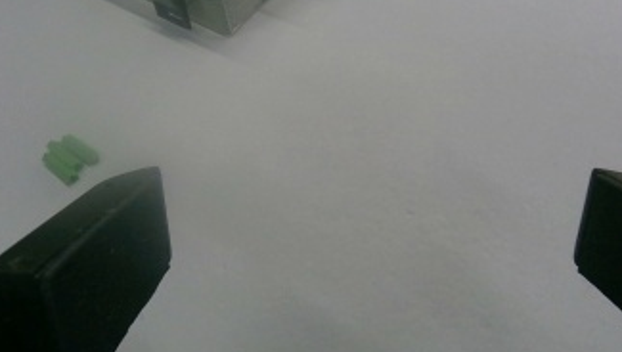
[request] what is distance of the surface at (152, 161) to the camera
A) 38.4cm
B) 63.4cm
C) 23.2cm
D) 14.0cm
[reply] C
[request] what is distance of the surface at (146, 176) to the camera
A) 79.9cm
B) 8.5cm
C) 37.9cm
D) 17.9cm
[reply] B
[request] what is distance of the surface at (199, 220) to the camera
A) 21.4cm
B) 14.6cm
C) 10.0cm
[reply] A
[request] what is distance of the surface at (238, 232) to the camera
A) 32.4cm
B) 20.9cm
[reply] B
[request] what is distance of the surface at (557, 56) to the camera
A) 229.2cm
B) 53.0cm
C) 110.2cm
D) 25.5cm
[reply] D
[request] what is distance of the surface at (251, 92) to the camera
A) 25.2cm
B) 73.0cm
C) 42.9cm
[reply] A
